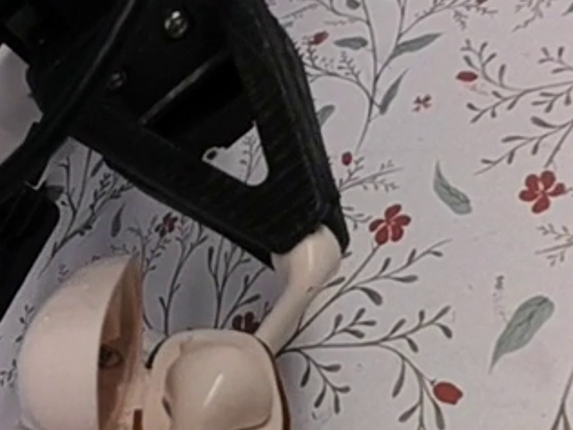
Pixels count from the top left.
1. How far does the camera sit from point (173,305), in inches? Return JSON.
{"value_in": 11.0}
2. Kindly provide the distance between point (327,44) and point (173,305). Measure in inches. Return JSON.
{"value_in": 6.9}
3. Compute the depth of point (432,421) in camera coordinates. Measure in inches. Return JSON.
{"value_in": 7.6}
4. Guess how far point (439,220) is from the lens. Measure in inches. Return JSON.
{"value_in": 9.5}
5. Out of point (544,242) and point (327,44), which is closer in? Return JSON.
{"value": "point (544,242)"}
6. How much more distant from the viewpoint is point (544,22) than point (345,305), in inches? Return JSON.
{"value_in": 1.6}
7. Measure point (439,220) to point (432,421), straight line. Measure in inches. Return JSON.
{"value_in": 3.2}
